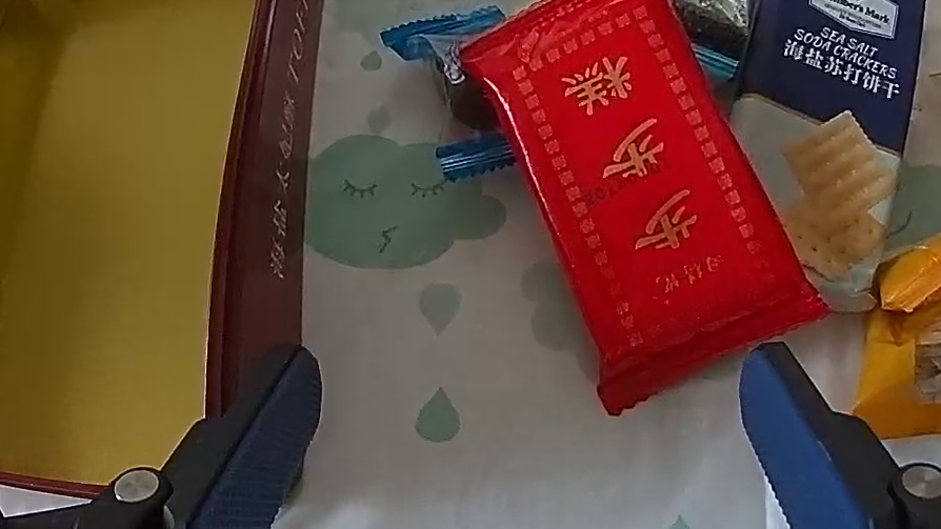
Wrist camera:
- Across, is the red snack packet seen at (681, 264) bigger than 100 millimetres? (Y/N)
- N
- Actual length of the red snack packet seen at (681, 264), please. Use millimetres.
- 107 millimetres
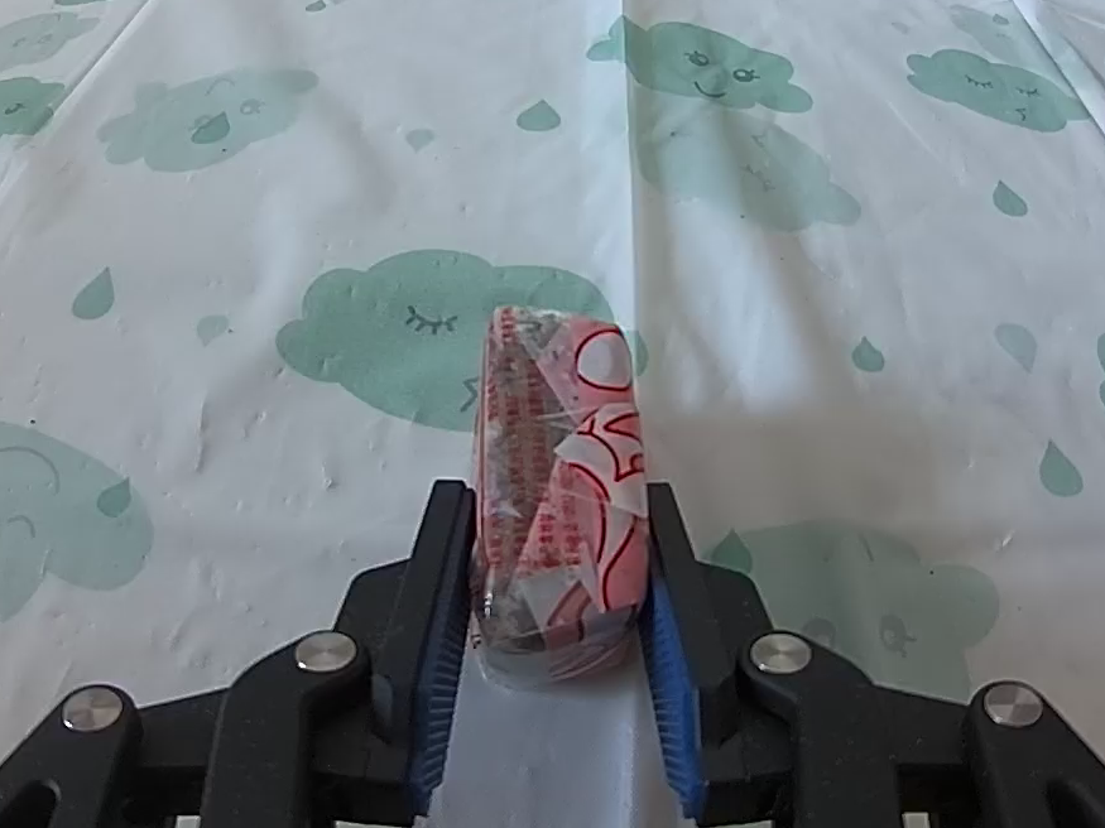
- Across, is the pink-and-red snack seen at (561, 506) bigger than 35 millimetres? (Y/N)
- N
